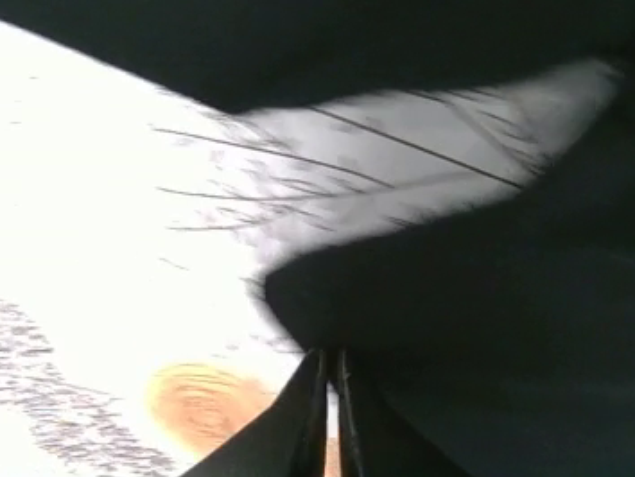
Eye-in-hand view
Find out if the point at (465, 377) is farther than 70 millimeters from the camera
Yep.

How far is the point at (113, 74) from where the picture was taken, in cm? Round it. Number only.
13

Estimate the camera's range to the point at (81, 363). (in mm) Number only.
183

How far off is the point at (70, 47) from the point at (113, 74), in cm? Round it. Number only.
1

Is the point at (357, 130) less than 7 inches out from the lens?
Yep.

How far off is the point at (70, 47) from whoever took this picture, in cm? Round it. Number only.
13

